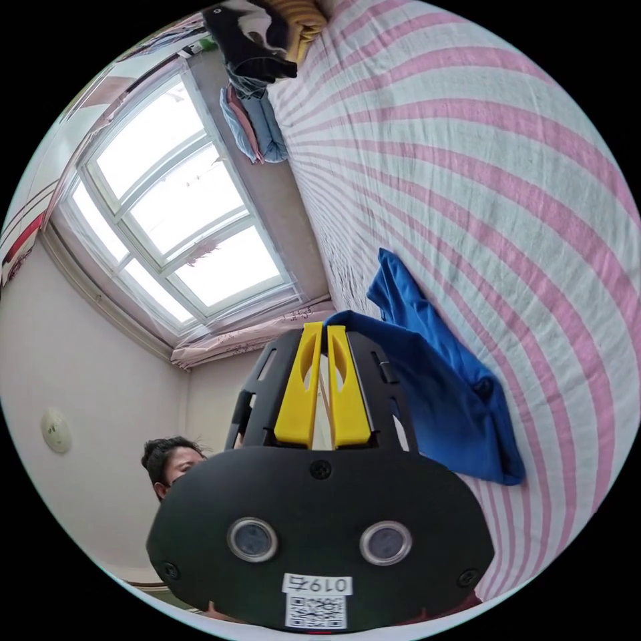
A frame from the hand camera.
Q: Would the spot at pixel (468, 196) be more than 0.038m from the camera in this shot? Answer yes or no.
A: yes
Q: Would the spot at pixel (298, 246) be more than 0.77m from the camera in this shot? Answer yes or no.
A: yes
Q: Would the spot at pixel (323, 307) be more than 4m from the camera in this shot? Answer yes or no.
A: no
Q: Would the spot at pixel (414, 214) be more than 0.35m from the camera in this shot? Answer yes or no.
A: no
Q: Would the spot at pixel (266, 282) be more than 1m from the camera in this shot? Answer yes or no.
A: yes
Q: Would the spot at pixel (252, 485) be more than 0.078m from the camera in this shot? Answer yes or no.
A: no
